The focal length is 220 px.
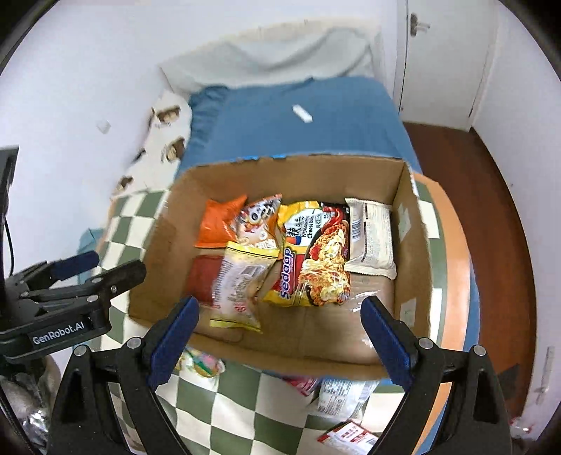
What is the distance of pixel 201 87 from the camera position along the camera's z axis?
131.9cm

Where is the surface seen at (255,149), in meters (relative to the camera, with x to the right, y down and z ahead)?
(-0.111, -0.427, 1.000)

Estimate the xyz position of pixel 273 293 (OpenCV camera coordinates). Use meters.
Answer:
(-0.006, 0.078, 0.288)

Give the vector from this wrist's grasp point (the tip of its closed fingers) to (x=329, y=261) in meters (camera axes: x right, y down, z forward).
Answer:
(0.066, -0.003, 0.145)

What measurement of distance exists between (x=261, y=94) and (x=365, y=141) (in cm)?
81.3

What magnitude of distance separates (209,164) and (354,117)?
89.9cm

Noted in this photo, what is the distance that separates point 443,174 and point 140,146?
2.162 metres

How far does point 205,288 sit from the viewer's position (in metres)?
0.331

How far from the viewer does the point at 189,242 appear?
0.365 meters

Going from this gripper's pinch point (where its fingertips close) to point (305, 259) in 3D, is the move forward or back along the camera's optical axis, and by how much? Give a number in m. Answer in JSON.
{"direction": "forward", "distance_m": 0.160}

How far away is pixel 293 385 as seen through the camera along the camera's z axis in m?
0.244

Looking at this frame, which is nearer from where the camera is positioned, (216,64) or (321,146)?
(321,146)

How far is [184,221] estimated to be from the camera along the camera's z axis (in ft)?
1.163

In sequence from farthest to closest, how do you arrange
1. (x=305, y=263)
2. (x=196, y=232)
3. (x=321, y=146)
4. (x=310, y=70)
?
(x=310, y=70), (x=321, y=146), (x=196, y=232), (x=305, y=263)

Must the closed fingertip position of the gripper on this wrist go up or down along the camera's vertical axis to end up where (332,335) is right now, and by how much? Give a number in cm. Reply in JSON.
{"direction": "down", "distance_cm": 9.2}

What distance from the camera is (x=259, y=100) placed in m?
1.183

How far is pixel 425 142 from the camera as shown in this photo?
135.3 cm

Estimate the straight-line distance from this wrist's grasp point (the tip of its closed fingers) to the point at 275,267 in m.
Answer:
0.186

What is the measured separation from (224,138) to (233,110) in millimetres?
278

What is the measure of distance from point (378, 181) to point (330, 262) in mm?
133

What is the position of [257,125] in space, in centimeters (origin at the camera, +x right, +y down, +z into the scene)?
(-11.1, -61.2, 107.7)

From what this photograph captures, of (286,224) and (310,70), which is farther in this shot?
(310,70)

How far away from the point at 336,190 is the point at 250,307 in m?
0.211

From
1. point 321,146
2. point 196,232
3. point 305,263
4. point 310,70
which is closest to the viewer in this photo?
point 305,263

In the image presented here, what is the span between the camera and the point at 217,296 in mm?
298

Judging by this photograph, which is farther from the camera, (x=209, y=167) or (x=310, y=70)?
(x=310, y=70)

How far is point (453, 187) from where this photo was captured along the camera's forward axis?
113.7 centimetres
